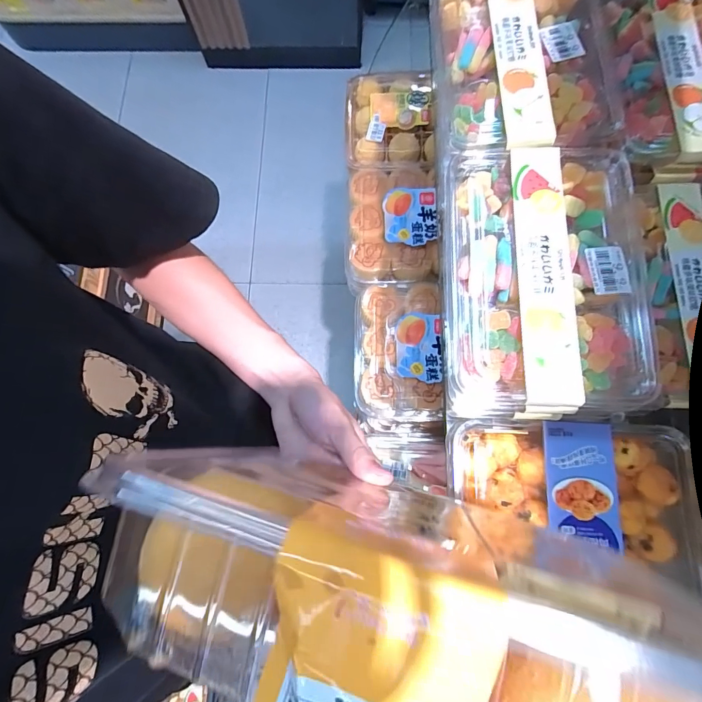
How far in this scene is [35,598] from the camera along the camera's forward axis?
0.577 ft

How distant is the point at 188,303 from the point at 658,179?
0.477 m

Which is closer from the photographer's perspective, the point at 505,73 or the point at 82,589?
the point at 82,589

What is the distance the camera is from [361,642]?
0.095 m

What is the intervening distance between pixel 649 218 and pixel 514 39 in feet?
0.711

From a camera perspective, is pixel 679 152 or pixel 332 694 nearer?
pixel 332 694

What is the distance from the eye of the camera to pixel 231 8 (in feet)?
4.461

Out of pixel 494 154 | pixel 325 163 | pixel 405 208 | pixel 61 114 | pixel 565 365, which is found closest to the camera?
pixel 61 114

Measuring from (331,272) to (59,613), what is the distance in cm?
128.8

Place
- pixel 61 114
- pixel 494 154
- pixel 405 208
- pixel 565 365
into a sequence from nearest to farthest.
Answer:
pixel 61 114 → pixel 565 365 → pixel 494 154 → pixel 405 208

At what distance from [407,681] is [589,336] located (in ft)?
0.929

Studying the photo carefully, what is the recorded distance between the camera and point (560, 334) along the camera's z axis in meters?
0.289

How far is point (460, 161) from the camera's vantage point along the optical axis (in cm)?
33.7

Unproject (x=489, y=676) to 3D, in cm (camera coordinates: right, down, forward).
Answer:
(3.2, 7.4, 8.7)

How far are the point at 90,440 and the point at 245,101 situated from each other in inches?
71.83

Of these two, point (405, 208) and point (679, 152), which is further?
point (405, 208)

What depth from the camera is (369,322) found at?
0.615 meters

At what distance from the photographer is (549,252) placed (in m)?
0.305

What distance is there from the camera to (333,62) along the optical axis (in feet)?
4.878

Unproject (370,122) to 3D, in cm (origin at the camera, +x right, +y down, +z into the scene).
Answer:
(3.6, -41.3, 69.1)

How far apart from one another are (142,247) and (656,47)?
1.719 ft

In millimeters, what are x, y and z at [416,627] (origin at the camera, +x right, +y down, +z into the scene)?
(15, 64, 89)

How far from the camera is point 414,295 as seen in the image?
61.0 cm
